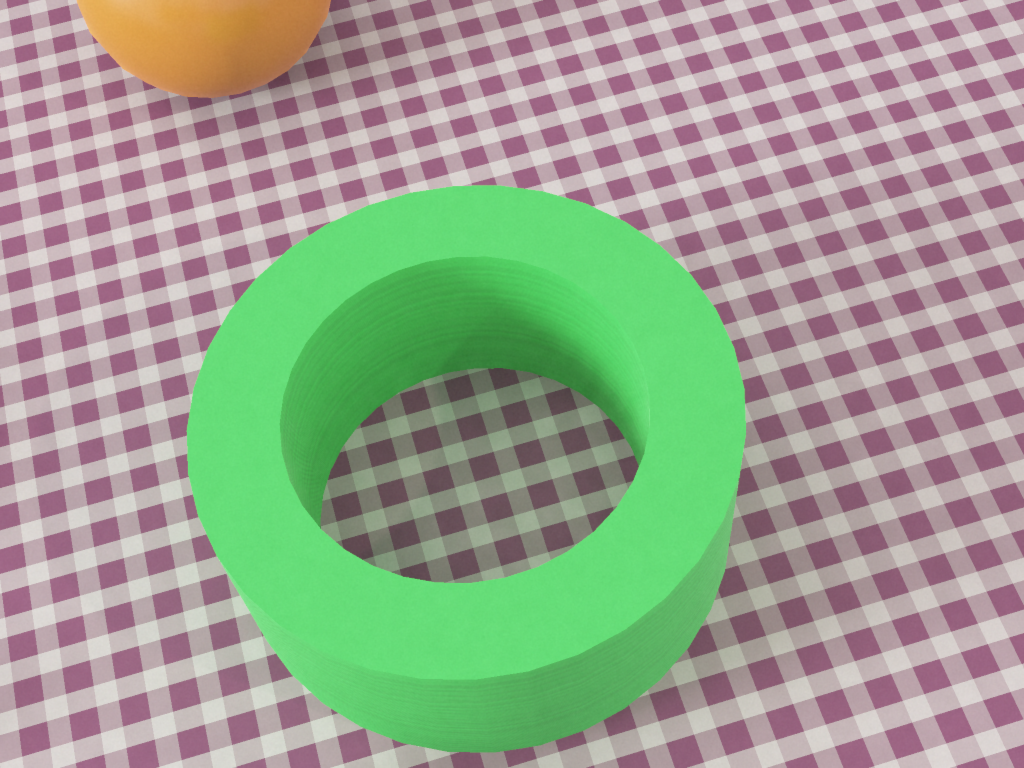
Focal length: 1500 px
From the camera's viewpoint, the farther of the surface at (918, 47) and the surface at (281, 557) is the surface at (918, 47).
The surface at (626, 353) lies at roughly 0.321 metres from the camera.
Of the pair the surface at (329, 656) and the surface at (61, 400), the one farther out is the surface at (61, 400).
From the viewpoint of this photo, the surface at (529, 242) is 0.327 metres away.
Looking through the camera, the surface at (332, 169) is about 0.401 metres away.
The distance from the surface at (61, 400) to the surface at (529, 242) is 0.128 metres.
